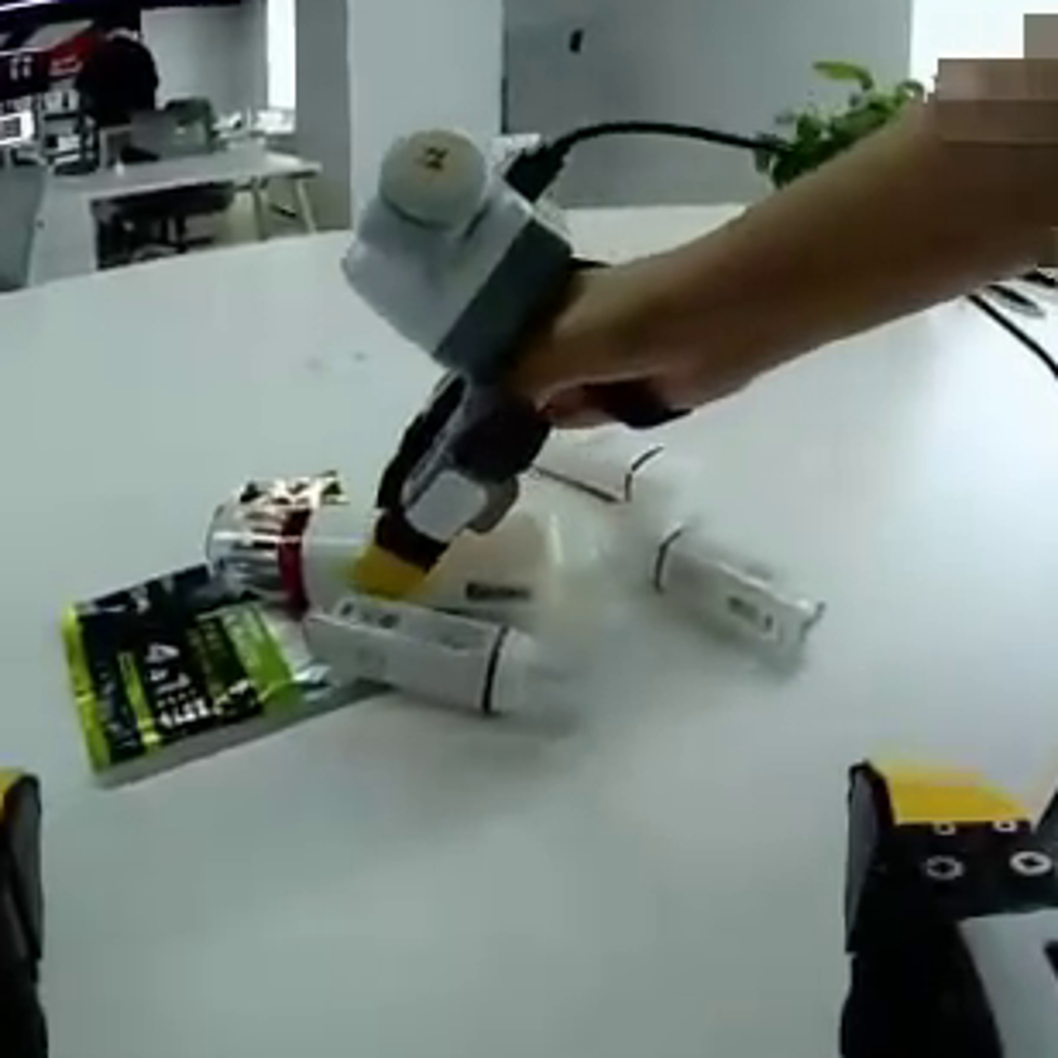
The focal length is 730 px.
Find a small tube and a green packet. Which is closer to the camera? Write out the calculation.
Small tube: pixel (468, 664), depth ≈ 27.7 cm
Green packet: pixel (176, 657), depth ≈ 30.6 cm
Comparison: 27.7 < 30.6
Closer: small tube
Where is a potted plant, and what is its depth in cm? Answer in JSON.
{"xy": [812, 132], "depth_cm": 95.0}
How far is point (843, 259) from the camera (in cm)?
19.6
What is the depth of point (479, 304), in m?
0.248
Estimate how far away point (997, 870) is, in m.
0.060
